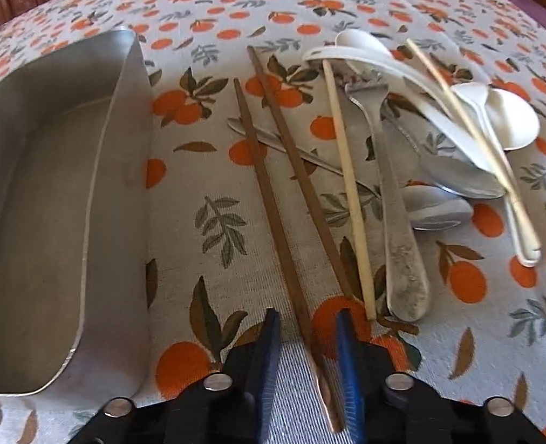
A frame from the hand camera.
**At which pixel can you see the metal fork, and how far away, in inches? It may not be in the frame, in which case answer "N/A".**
x=391, y=192, 6.1 in

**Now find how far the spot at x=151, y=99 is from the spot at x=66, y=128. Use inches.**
2.7

